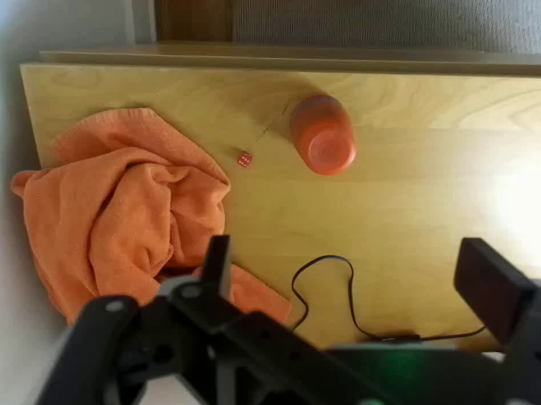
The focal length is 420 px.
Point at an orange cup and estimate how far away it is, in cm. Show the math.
Location: (322, 135)
Endpoints: (295, 145), (351, 125)
Size in pixels = sqrt((351 - 295)^2 + (145 - 125)^2) = 59 px
True size ≈ 6.4 cm
Distance = focal length * true size / size in pixels = 420 * 6.4 / 59 = 45.6 cm
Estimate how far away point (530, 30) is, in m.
1.188
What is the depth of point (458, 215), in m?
0.597
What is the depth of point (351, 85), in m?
0.528
